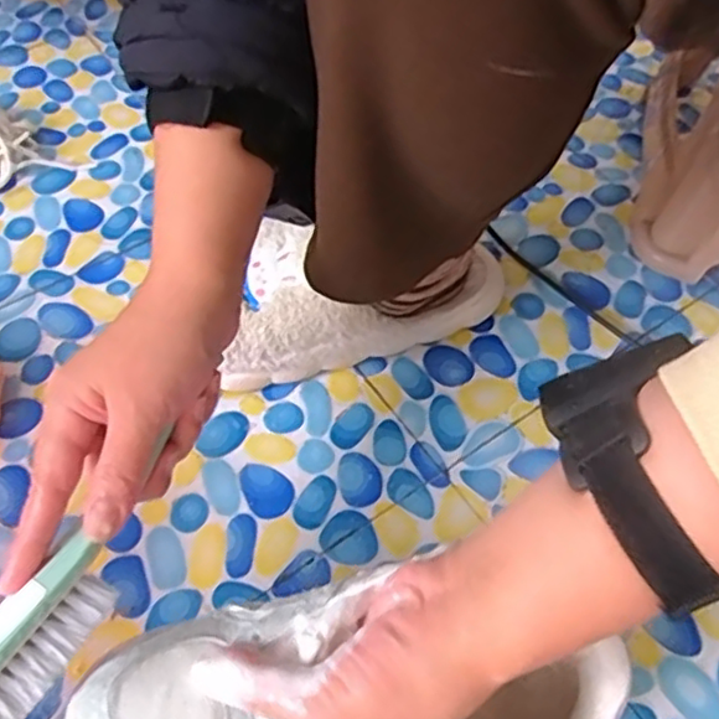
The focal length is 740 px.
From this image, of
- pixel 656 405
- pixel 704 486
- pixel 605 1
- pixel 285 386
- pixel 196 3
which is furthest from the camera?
pixel 285 386

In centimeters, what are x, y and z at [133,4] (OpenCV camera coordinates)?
(-10.1, -15.9, 32.2)

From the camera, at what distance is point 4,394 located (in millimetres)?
522

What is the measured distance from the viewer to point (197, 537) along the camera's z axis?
47.7 cm

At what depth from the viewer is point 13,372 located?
53.3 cm

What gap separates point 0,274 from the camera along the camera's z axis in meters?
0.58

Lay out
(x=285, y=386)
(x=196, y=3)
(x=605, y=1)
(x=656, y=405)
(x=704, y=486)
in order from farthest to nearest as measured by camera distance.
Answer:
1. (x=285, y=386)
2. (x=196, y=3)
3. (x=656, y=405)
4. (x=704, y=486)
5. (x=605, y=1)

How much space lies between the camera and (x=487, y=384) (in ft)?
1.78

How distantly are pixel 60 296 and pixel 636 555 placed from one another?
465mm

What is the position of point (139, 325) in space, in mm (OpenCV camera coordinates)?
(-99, -16, 331)

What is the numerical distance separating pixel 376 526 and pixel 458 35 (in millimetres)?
331

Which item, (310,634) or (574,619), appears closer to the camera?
(574,619)

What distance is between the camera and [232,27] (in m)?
0.31

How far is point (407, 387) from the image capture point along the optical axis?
540mm

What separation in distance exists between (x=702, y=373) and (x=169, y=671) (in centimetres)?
24.5

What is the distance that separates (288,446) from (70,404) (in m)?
0.20

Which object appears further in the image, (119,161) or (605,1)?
(119,161)

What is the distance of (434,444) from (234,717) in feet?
0.81

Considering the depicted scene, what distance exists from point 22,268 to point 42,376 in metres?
0.11

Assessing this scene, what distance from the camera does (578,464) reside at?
28.4cm

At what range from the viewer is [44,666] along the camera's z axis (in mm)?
307

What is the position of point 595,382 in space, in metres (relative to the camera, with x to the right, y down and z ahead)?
(0.104, 0.010, 0.329)

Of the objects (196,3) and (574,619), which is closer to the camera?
(574,619)
